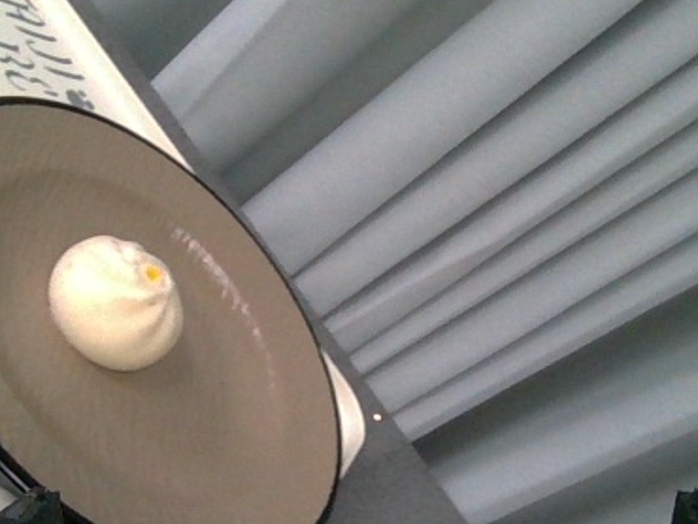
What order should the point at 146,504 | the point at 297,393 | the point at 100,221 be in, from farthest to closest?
the point at 297,393 → the point at 100,221 → the point at 146,504

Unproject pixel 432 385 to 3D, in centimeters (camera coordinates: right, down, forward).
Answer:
(5.8, 8.7, 52.7)

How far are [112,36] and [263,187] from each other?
0.148 metres

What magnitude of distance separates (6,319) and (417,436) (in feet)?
1.163

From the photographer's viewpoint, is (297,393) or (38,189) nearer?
(38,189)

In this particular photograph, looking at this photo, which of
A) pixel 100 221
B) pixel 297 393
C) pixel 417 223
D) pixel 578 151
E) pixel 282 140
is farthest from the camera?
pixel 282 140

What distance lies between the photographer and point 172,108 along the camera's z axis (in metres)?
0.528

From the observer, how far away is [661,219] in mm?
459

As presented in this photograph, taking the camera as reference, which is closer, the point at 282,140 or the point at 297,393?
the point at 297,393

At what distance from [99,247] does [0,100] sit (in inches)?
3.00

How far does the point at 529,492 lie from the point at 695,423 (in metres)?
0.119

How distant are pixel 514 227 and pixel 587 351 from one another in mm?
103

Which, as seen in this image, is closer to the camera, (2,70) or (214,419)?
(214,419)

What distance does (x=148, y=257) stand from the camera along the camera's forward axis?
0.304m

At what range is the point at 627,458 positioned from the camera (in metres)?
0.501

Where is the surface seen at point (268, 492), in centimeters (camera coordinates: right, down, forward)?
(-3.4, 9.9, 31.2)

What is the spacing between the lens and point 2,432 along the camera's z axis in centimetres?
22.1

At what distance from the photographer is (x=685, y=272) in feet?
1.533

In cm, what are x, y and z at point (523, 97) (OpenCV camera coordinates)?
(10.1, -9.5, 46.2)

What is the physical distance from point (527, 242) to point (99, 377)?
288mm

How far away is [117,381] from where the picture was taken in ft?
0.979

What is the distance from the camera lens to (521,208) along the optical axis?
1.544 feet

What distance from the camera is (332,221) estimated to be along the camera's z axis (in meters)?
0.518
